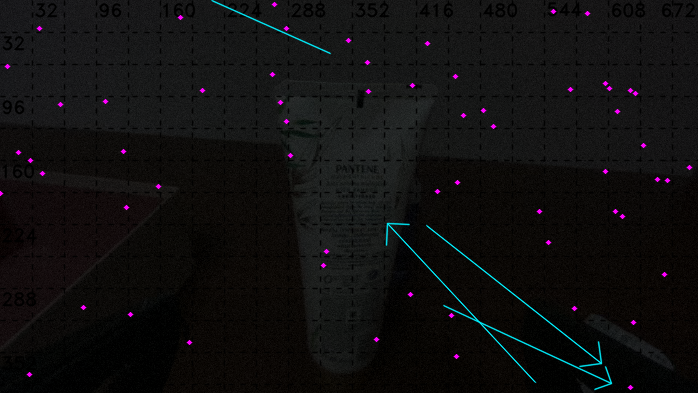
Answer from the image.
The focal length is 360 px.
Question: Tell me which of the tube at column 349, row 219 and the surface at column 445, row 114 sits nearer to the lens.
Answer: The tube at column 349, row 219.

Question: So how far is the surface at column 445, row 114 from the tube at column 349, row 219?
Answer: Approximately 43.8 cm.

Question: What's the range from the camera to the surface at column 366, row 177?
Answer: Approximately 17.7 cm.

